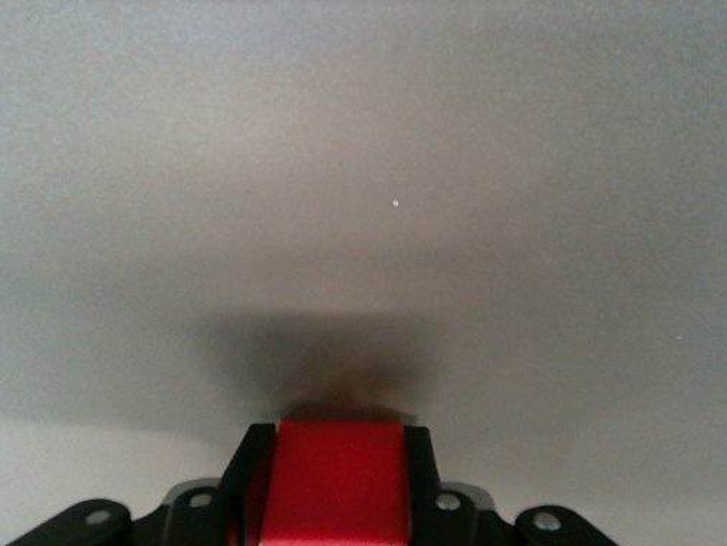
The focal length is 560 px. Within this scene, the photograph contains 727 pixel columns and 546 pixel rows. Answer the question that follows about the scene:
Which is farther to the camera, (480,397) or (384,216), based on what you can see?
(480,397)

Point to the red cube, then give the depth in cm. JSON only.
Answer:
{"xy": [335, 505], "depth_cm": 14.0}

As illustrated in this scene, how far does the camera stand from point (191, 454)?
0.172 m

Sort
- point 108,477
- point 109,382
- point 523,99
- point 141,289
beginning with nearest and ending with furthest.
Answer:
point 523,99, point 141,289, point 109,382, point 108,477

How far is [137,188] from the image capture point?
11.2 centimetres

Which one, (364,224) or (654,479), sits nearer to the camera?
(364,224)

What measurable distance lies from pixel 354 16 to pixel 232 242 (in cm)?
5.3

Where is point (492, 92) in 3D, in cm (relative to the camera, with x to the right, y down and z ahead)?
(2.3, -3.2, 9.7)

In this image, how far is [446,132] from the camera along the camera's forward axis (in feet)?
0.335

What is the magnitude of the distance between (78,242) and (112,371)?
0.042m

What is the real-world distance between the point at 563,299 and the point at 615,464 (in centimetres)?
7.2

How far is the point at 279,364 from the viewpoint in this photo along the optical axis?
14.5 cm

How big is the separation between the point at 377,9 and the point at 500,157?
0.035m

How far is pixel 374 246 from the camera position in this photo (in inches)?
4.68

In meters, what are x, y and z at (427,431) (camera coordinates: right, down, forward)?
(0.018, 0.044, 0.154)

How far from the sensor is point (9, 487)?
18.8 centimetres

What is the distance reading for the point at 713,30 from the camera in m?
0.089

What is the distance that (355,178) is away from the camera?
10.9 cm
